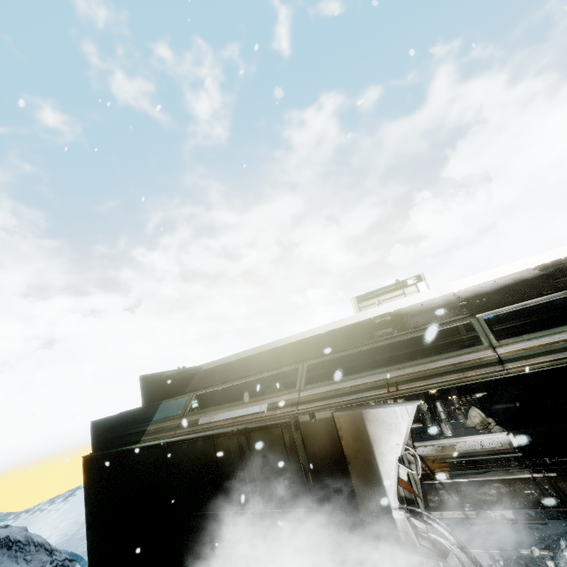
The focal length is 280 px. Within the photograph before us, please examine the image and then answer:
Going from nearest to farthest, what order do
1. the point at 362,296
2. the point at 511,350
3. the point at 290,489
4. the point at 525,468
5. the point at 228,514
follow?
the point at 511,350 → the point at 290,489 → the point at 228,514 → the point at 525,468 → the point at 362,296

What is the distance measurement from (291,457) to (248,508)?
146 cm

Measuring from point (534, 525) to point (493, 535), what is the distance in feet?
2.68

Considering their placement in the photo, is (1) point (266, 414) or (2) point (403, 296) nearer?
(1) point (266, 414)

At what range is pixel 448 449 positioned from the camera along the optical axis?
36.4 feet

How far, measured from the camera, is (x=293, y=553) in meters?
5.03

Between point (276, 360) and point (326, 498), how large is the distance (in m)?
3.73

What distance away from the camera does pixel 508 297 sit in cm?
582

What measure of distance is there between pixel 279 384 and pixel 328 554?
8766mm

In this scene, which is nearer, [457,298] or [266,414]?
[266,414]

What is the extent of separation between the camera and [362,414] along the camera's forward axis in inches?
175

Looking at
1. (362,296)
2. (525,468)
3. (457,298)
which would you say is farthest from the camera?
(362,296)

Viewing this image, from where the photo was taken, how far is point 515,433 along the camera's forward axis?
8734mm

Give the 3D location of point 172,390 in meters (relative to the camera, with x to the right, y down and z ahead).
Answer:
(-4.00, 3.84, 10.20)

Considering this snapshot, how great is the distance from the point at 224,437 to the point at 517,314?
11.9 m

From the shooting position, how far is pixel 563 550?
4.13 meters

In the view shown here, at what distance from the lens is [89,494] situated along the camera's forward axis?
797cm

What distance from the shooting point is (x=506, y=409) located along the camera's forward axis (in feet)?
31.3

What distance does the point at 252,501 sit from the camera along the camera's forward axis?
18.2 ft

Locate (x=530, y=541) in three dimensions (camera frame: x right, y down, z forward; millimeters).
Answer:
(4396, 4601, 5051)

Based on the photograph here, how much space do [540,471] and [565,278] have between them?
16.8 ft

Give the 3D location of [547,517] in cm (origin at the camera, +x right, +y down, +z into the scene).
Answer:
(517, 459, 556)

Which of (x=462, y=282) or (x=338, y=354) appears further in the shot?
(x=462, y=282)
